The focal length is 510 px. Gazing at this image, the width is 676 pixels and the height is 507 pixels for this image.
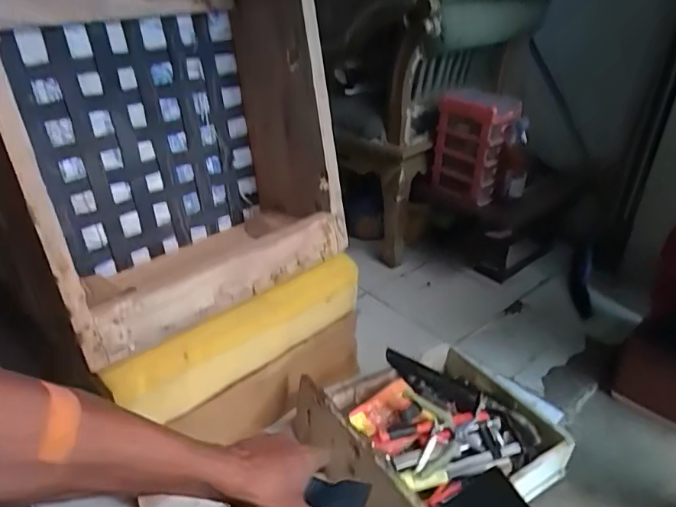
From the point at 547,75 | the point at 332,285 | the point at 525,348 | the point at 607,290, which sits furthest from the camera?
the point at 547,75

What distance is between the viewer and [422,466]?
86.9cm

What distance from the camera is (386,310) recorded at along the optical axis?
4.711 ft

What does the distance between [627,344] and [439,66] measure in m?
0.89

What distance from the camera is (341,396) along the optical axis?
3.158ft

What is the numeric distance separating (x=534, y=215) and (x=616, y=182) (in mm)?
286

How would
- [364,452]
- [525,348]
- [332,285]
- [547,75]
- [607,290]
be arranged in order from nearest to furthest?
[364,452] < [332,285] < [525,348] < [607,290] < [547,75]

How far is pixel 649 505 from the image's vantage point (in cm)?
89.0

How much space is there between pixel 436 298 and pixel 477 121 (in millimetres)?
509

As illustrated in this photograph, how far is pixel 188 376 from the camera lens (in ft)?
2.70

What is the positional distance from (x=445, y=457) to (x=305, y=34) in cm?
83.4

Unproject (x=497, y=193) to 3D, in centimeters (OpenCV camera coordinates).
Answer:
(43.3, -16.3, 138.2)

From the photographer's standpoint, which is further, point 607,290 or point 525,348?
point 607,290

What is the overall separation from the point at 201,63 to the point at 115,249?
14.11 inches

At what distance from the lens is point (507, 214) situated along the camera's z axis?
1399 mm

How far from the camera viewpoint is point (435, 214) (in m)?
1.48

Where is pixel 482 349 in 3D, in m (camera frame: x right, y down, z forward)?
(0.347, 0.230, 1.224)

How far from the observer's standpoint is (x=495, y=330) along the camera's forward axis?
4.250 ft

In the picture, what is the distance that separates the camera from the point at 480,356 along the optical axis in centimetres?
119.7

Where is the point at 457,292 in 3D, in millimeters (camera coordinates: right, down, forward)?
(348, 113, 1488)

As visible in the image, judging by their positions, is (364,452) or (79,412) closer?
(79,412)

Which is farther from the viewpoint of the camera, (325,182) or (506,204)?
(506,204)

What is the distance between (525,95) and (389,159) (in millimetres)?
511
